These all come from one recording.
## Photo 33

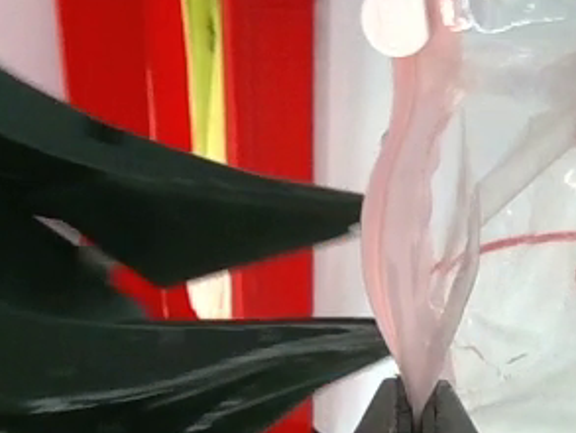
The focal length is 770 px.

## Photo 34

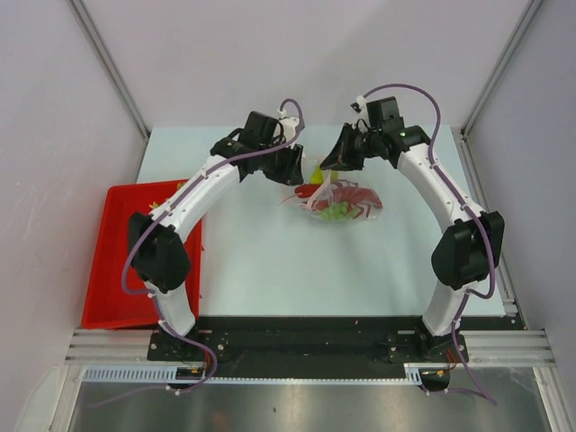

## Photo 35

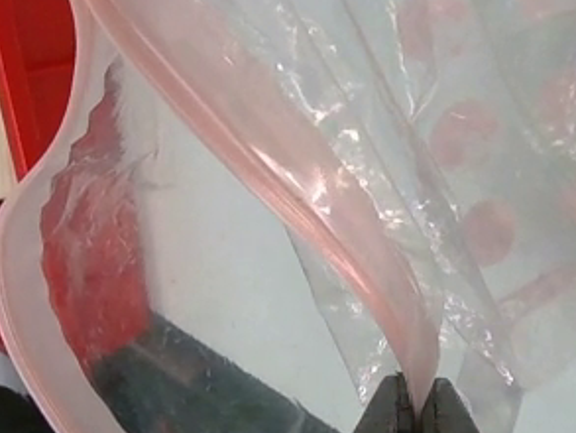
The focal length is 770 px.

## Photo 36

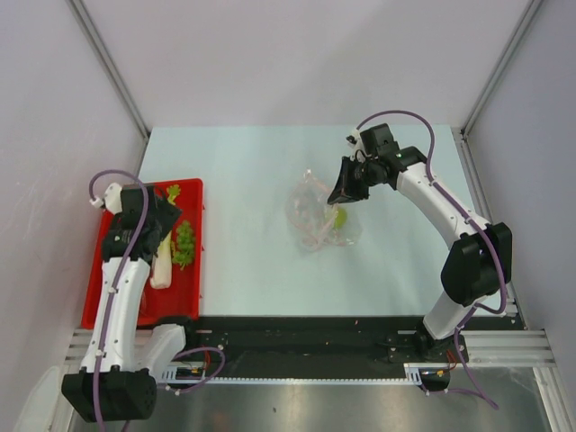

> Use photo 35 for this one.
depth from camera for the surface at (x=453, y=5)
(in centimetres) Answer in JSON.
{"estimate_cm": 33.5}
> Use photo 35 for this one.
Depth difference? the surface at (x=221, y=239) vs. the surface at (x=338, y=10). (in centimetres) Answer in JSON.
{"estimate_cm": 13.8}
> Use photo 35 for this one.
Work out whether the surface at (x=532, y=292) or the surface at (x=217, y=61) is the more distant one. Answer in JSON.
{"estimate": "surface at (x=532, y=292)"}
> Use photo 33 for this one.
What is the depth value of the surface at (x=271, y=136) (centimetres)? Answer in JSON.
{"estimate_cm": 53.9}
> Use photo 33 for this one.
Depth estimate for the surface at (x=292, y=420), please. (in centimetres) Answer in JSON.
{"estimate_cm": 60.9}
